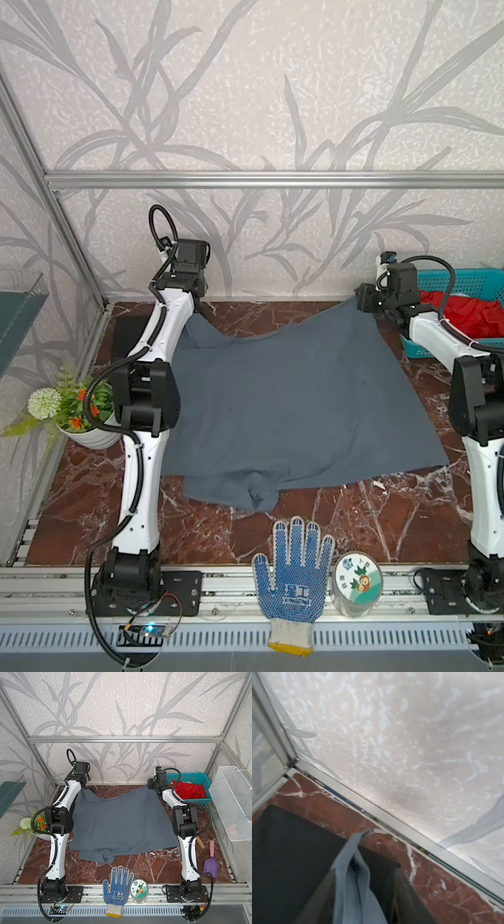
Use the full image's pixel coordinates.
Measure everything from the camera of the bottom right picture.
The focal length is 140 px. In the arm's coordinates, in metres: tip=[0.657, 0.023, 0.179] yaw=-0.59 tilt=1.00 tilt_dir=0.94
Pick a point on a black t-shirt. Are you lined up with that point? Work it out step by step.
Black t-shirt: pixel (268, 857)
Going straight down, the gripper lands at: (356, 883)
Offset right in the image ≈ -0.133 m
Offset up in the image ≈ 0.031 m
Image right, in the arm's axes = (cos(yaw), sin(yaw)) = (cos(-0.59), sin(-0.59)) = (0.831, -0.556)
Image up, in the arm's axes = (-sin(yaw), cos(yaw)) = (0.556, 0.831)
Move = offset right · image right + offset up · image up = -0.133 · (0.831, -0.556) + 0.031 · (0.556, 0.831) = (-0.093, 0.100) m
Goal = tip + move = (0.657, 0.023) + (-0.093, 0.100) = (0.564, 0.123) m
Distance to move = √((-0.093)² + 0.100²) = 0.137 m
Lined up (within 0.02 m)? 0.137 ≥ 0.02, so no
